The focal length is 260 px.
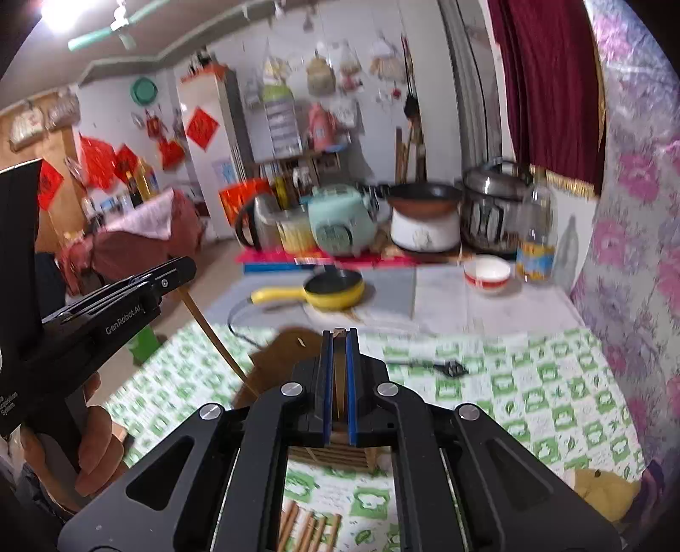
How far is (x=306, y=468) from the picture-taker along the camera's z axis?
26.9cm

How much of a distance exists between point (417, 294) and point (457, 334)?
187 mm

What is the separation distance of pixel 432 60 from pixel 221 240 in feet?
8.714

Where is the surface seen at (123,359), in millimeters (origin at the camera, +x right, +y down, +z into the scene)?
(-1420, 574, 1204)

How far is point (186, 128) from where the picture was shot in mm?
1928

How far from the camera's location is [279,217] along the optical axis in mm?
906

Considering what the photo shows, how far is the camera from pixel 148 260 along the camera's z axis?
136.5cm

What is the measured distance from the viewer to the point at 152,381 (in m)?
0.425

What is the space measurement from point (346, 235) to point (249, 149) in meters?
2.060

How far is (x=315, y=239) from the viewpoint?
2.858ft

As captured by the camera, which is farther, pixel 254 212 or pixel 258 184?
pixel 258 184

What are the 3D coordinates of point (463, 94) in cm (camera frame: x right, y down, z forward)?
(95.7, -138.0, 152.8)

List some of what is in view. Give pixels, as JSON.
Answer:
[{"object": "chopstick", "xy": [338, 373]}]

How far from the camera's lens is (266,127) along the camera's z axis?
2.135 m

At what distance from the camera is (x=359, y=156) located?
2.166m

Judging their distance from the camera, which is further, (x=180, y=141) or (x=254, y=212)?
(x=180, y=141)

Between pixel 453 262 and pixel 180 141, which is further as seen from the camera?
pixel 180 141

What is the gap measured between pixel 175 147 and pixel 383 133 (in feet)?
7.159
